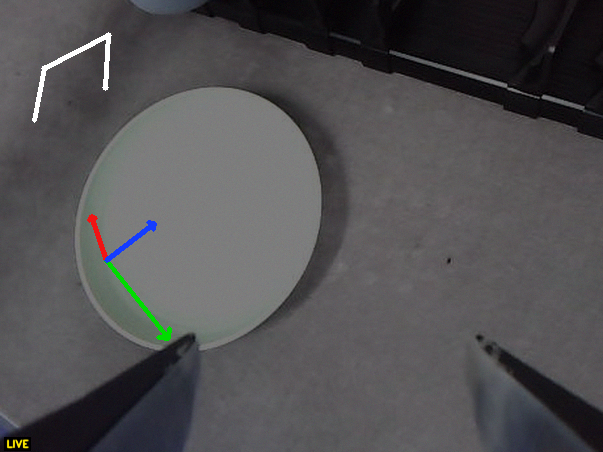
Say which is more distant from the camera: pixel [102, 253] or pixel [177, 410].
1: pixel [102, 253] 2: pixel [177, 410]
1: pixel [102, 253]
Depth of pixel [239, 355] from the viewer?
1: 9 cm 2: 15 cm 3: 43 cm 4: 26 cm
3: 43 cm
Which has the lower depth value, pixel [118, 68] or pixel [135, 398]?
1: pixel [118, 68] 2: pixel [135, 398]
2: pixel [135, 398]
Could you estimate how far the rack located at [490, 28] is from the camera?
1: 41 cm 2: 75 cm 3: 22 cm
1: 41 cm
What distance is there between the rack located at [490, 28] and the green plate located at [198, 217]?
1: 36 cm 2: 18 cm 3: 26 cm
3: 26 cm
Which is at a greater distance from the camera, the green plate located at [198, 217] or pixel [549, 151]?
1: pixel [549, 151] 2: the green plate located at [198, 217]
2: the green plate located at [198, 217]
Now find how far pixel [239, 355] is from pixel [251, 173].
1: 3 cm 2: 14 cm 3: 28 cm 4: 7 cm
2: 14 cm
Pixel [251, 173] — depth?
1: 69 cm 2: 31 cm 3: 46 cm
3: 46 cm
